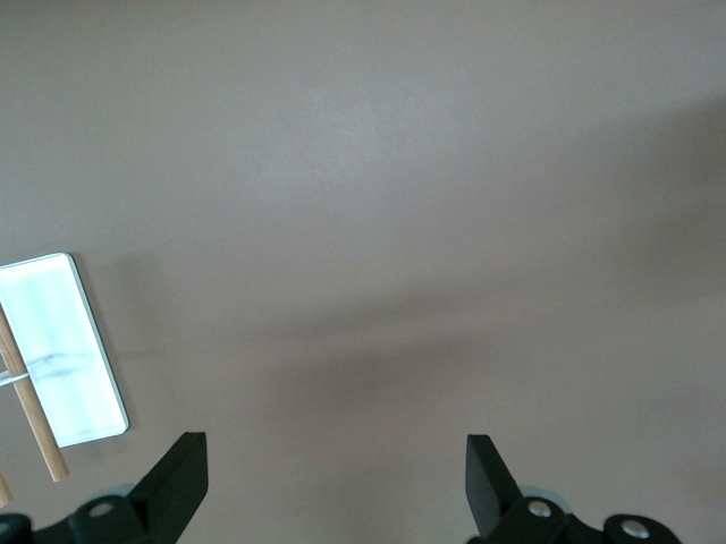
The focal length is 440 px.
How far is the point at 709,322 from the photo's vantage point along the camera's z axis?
0.510 metres

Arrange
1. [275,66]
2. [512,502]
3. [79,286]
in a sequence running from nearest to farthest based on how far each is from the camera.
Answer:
1. [512,502]
2. [275,66]
3. [79,286]

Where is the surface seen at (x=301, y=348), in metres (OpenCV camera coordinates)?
(-0.077, 0.084, 0.515)

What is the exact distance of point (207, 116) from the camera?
1.516ft

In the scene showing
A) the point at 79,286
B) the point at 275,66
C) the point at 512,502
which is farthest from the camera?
the point at 79,286

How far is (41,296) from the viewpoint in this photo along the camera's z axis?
0.497 m

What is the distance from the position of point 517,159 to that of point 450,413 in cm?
30.4

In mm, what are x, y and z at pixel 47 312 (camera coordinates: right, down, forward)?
(-367, 41, 501)

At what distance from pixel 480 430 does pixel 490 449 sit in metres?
0.433

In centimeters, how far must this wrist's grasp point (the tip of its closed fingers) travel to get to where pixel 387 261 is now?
34.0

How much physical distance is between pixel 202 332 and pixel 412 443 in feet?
0.940

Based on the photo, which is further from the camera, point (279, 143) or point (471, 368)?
point (471, 368)

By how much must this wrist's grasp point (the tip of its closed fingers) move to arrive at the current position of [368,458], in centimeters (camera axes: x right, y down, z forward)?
(1.2, 16.4, 38.2)

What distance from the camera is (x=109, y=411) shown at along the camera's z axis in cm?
52.7

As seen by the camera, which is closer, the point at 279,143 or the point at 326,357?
the point at 279,143

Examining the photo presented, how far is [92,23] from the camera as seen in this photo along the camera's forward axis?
446 mm

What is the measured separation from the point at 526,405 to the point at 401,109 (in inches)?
14.70

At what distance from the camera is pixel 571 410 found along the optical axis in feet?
1.744

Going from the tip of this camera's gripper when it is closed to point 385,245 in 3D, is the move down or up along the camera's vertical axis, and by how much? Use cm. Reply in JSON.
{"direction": "up", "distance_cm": 9.7}

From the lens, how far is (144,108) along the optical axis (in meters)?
0.461

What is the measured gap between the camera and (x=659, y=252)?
49.3 centimetres

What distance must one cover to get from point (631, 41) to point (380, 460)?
1.787ft

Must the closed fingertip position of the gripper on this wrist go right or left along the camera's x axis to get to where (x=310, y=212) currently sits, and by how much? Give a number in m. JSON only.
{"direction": "left", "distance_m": 0.051}

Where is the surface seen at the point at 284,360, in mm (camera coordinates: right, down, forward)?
(-97, 99, 518)

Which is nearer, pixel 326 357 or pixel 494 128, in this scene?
pixel 494 128

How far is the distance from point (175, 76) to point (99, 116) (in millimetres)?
93

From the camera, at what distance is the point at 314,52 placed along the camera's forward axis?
449 mm
